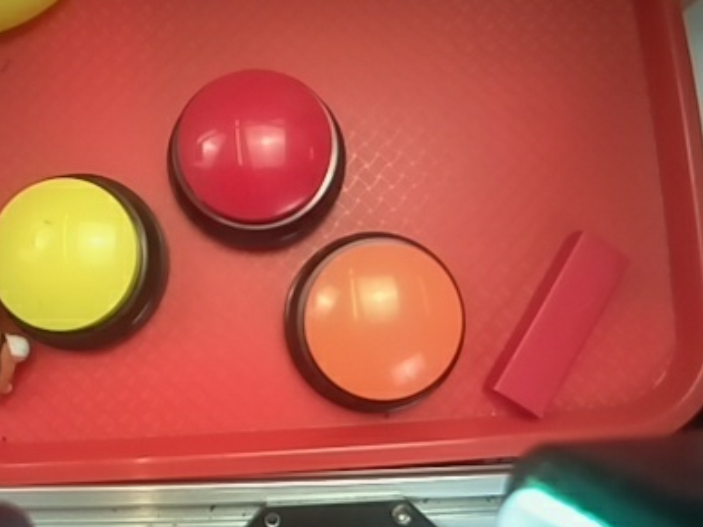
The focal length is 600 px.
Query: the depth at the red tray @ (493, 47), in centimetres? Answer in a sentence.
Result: The red tray @ (493, 47) lies at roughly 36.2 cm from the camera.
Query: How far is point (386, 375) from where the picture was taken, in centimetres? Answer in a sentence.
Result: The z-distance from the camera to point (386, 375) is 29.2 cm.
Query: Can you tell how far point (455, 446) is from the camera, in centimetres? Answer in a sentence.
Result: The distance between the lens and point (455, 446) is 30.9 cm.
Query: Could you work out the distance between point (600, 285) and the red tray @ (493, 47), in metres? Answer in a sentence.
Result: distance from point (600, 285) to the red tray @ (493, 47) is roughly 0.148 m
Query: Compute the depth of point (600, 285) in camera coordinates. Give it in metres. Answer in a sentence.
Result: The z-distance from the camera to point (600, 285) is 0.342 m.
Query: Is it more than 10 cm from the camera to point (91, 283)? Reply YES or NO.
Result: YES.
